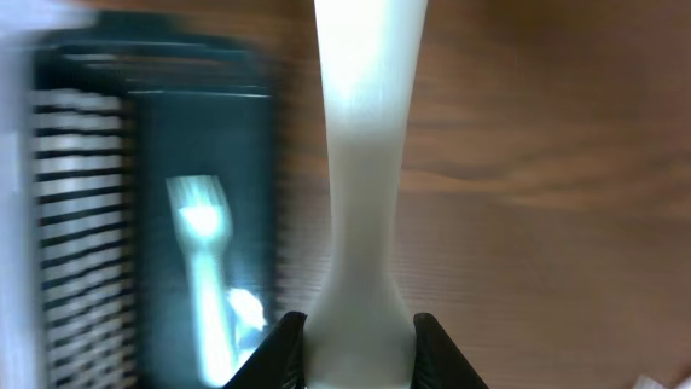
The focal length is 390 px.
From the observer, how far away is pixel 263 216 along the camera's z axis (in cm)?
28.3

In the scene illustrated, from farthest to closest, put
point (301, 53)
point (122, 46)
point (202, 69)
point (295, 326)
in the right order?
point (301, 53) > point (202, 69) > point (122, 46) > point (295, 326)

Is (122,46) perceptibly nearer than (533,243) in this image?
Yes

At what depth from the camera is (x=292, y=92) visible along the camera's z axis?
0.897 feet

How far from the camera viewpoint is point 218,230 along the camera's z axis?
0.285 m

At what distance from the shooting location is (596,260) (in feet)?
0.889

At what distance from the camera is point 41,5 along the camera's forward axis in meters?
0.277

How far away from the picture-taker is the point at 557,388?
0.283m

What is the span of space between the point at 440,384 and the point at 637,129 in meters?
0.276

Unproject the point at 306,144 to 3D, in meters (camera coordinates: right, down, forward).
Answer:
(-0.027, -0.035, 0.277)

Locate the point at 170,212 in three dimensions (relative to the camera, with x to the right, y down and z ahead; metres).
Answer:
(-0.126, 0.013, 0.287)

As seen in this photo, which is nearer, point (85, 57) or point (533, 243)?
point (85, 57)

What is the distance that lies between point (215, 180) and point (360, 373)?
0.747 feet

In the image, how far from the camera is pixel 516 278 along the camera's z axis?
277 millimetres

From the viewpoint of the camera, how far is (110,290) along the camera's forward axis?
275 mm

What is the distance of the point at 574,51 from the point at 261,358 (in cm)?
27.8

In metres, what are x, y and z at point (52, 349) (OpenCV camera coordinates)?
(-0.176, 0.093, 0.237)

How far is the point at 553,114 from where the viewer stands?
26.1cm

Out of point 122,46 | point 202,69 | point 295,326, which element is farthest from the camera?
point 202,69

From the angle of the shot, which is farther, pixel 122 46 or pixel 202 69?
pixel 202 69

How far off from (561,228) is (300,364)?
0.799 ft

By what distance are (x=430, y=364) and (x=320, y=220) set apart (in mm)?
214

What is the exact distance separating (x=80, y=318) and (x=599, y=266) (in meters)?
0.354
